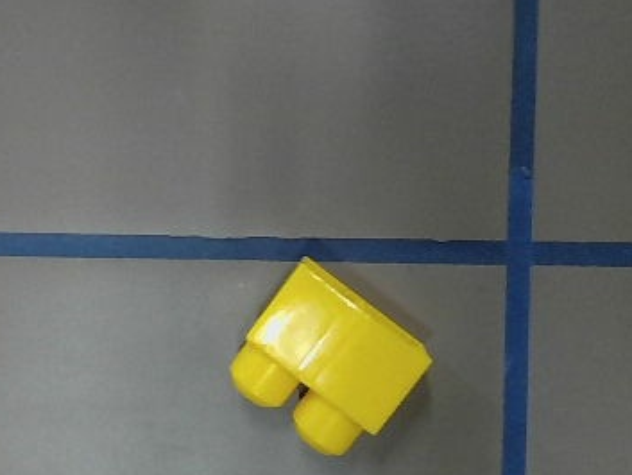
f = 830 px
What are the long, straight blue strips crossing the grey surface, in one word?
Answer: tape
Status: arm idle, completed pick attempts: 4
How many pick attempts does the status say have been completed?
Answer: 4 pick attempts
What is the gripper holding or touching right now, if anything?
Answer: nothing that can be seen
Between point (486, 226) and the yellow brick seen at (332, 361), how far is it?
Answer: Approx. 88 millimeters.
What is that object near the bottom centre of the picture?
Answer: a yellow toy brick
